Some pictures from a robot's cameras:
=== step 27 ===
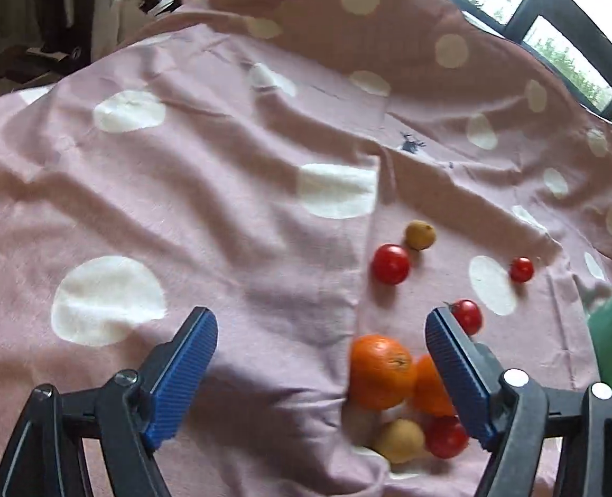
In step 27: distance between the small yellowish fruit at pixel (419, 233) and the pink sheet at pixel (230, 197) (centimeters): 15.2
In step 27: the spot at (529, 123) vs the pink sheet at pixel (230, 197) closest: pink sheet at pixel (230, 197)
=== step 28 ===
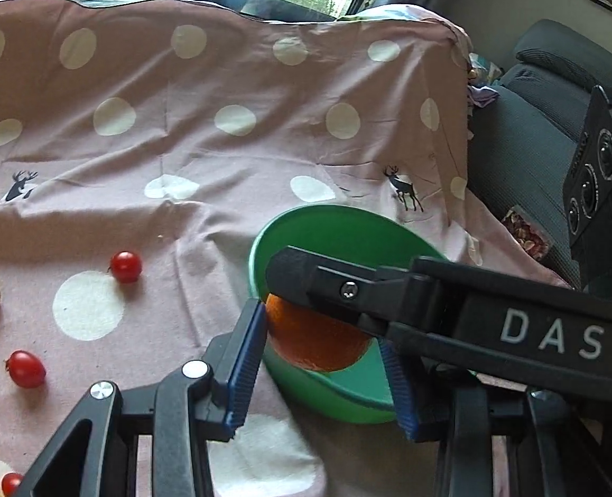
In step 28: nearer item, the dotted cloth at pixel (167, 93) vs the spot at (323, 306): spot at (323, 306)
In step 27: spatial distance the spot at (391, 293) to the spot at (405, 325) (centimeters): 2.6
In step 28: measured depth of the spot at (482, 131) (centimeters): 69.7
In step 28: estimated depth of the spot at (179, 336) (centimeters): 23.5
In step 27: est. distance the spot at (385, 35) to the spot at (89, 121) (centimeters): 47.4
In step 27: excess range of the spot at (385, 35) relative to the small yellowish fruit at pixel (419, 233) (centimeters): 19.8
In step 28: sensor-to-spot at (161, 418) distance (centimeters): 6.2
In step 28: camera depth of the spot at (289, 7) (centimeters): 110.3
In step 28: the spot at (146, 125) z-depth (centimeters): 40.6
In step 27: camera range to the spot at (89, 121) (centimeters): 21.3
